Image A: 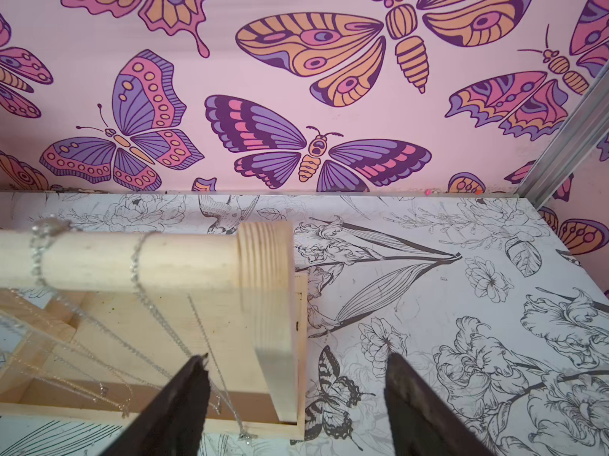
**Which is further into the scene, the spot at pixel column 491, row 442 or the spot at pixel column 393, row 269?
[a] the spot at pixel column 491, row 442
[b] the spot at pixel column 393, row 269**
b

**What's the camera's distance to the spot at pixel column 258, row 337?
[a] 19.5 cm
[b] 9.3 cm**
b

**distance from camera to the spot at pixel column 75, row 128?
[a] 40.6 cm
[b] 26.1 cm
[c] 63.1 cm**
a

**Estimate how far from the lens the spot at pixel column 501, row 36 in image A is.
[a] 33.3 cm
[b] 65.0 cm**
a

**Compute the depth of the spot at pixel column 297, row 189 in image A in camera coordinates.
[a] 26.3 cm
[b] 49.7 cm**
b

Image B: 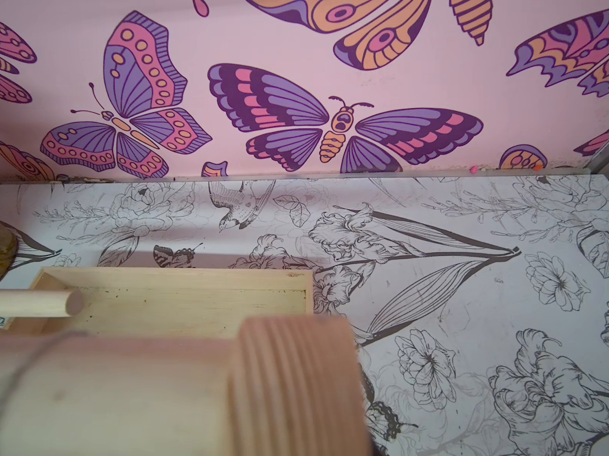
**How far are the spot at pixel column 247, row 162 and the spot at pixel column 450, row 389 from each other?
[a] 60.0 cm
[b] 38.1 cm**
b

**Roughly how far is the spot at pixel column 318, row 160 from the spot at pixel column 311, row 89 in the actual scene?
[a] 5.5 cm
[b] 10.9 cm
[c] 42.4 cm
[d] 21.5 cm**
b

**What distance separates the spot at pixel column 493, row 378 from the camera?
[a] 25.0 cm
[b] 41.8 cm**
a

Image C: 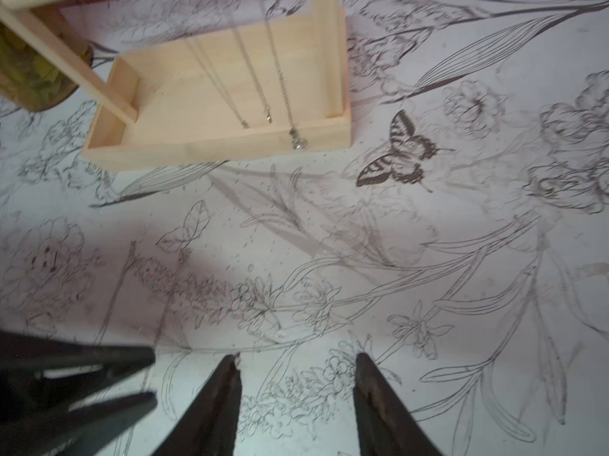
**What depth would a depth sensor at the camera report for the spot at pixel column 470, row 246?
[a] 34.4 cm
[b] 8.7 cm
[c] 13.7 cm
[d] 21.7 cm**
d

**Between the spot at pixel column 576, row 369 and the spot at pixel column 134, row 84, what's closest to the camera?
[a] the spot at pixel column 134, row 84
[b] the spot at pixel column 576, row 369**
b

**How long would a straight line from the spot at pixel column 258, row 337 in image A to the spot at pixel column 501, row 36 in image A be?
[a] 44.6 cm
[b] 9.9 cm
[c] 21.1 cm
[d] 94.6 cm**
a

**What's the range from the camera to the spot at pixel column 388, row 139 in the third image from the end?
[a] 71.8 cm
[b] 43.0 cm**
b

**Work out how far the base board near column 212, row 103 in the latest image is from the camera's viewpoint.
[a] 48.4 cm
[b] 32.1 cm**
b

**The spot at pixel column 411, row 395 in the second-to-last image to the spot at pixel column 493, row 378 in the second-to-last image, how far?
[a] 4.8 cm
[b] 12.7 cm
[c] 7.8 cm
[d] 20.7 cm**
c

